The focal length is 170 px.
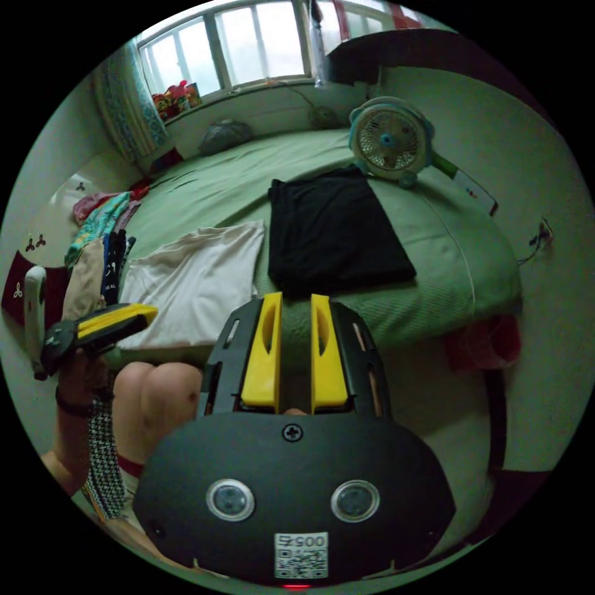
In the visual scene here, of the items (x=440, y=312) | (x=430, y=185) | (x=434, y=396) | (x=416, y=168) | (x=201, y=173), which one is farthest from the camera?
(x=201, y=173)

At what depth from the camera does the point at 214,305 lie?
326 mm

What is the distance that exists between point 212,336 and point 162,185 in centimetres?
130.0

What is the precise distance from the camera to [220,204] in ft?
1.651

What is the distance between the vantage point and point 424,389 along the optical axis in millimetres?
609

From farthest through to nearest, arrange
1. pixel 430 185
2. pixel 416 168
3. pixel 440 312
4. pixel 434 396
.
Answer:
1. pixel 434 396
2. pixel 430 185
3. pixel 416 168
4. pixel 440 312

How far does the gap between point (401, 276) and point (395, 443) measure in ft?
1.060

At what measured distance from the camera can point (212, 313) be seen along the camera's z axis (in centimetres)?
31.9

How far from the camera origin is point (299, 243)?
0.352 meters

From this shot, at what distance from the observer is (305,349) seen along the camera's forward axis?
30.3 cm

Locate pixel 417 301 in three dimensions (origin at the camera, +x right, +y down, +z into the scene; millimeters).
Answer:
(232, 0, 295)

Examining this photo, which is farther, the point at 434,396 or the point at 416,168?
the point at 434,396

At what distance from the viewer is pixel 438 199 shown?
400 mm

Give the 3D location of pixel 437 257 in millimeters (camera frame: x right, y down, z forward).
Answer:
(318, -101, 319)

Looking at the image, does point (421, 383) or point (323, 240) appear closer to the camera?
point (323, 240)

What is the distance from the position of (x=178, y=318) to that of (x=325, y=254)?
341 mm

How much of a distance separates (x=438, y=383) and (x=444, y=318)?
0.590 meters

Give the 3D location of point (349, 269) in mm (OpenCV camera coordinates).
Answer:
(91, -57, 305)

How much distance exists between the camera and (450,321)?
290 mm

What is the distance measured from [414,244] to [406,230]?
4.5cm

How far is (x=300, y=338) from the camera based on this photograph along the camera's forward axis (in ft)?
0.981

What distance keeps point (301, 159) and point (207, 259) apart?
0.609m
